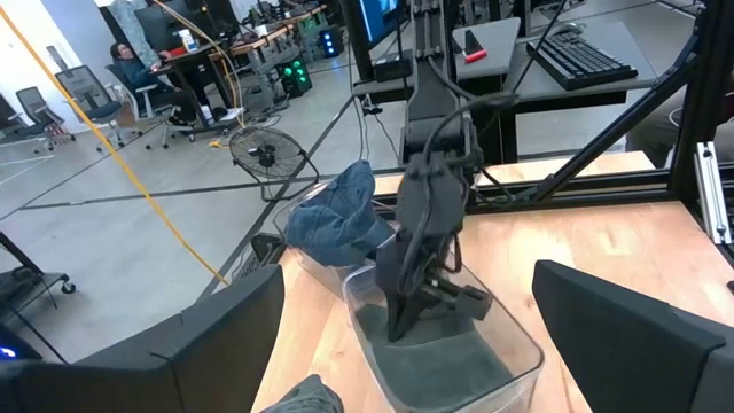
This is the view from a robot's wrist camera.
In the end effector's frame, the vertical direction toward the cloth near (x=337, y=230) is down.
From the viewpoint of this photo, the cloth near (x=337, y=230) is 48.2 cm away.
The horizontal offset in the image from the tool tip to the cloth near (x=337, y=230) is 5.3 cm to the left.
